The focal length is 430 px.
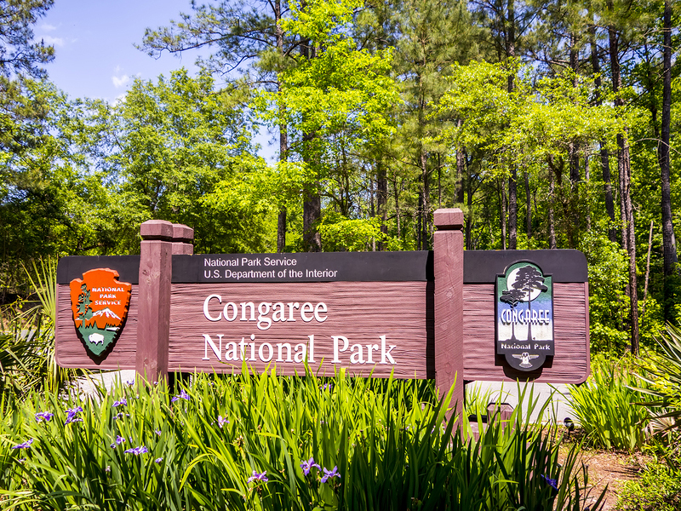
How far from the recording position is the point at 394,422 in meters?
1.94

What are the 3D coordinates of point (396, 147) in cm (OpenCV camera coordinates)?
(198, -382, 1538)

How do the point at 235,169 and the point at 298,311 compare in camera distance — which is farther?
the point at 235,169

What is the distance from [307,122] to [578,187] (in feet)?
28.8

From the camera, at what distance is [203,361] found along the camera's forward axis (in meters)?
3.41

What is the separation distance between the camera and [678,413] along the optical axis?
2516mm

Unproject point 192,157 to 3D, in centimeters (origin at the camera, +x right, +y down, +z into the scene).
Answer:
(-597, -394, 1753)

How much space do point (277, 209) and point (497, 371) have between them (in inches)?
375

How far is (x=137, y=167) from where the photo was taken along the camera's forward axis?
690 inches

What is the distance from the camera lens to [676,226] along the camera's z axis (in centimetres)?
2241

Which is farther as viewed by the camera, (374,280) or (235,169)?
(235,169)

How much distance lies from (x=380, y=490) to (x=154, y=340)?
2.39 meters

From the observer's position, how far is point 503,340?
298 centimetres

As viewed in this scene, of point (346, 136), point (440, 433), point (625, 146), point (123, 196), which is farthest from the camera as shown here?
point (123, 196)

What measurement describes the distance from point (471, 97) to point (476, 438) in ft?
47.3

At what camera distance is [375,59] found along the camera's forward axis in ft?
37.1

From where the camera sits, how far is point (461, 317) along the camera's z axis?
9.84 ft

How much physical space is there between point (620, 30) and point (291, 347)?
12.7 metres

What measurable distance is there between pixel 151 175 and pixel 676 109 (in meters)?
22.4

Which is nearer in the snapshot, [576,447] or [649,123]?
[576,447]

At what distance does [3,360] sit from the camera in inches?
140

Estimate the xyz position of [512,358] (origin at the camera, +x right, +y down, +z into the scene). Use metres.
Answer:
(1.18, 0.70, 2.96)

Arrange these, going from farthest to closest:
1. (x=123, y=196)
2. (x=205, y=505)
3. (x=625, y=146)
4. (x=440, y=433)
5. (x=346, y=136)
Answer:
(x=123, y=196) > (x=625, y=146) > (x=346, y=136) > (x=440, y=433) > (x=205, y=505)
